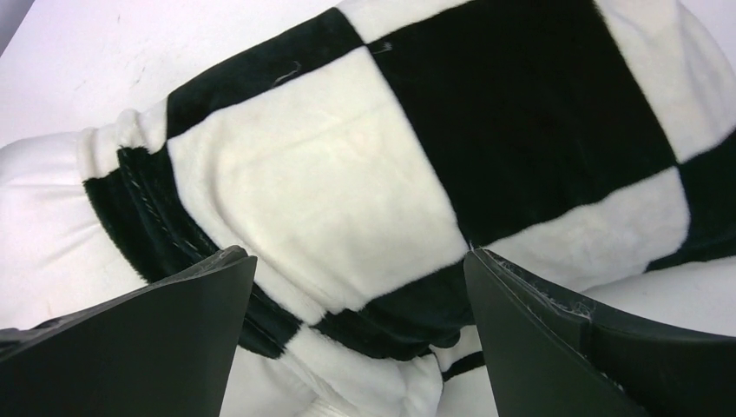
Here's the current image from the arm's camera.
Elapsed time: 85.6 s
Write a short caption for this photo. Gripper above black-and-white checkered fabric
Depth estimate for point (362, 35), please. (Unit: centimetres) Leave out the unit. 25.7
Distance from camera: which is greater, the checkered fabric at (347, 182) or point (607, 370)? checkered fabric at (347, 182)
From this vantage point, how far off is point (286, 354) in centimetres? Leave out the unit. 22.4
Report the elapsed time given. 85.6 s
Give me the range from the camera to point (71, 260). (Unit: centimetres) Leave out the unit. 24.2
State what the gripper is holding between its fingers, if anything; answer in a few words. Nothing clearly held
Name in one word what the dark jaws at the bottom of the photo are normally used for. Gripping
